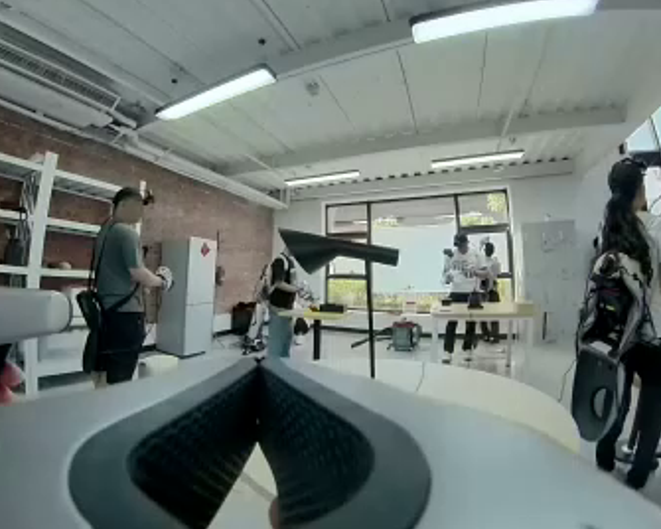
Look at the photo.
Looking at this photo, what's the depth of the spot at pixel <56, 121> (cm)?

173.3 centimeters.

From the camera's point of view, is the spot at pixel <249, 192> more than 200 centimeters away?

Yes

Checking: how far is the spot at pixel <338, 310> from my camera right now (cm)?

I'd say 272.9 centimeters.

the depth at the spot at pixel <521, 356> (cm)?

About 340.5 centimeters from the camera.

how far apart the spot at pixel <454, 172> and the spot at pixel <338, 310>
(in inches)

My estimate is 124.4 inches.

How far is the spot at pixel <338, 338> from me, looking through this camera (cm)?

Looks like 446.6 centimeters.

